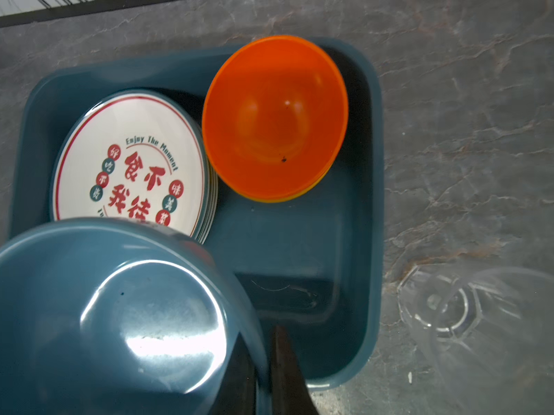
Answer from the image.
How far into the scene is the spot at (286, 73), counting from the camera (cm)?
18.1 cm
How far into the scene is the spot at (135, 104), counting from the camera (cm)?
24.2 cm
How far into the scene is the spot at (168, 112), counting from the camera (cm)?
23.1 cm
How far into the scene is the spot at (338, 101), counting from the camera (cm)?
16.5 cm
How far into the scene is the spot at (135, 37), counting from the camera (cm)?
30.0 cm
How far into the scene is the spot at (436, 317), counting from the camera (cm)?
22.2 cm
